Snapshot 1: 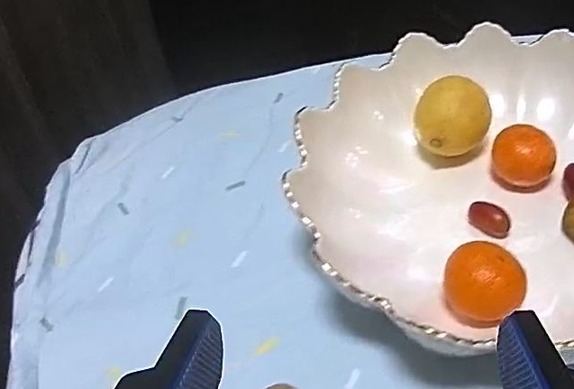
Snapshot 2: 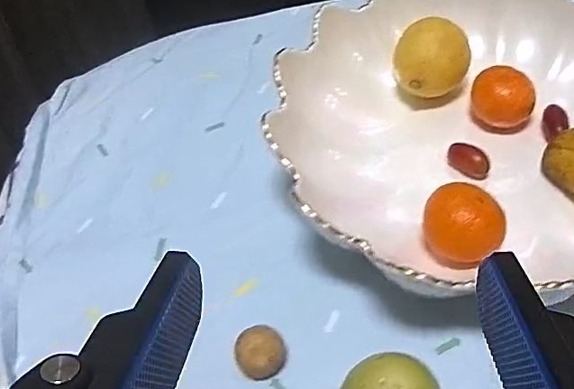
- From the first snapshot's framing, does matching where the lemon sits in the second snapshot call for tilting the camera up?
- no
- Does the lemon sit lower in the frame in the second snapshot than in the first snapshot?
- no
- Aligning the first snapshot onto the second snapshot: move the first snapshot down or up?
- up
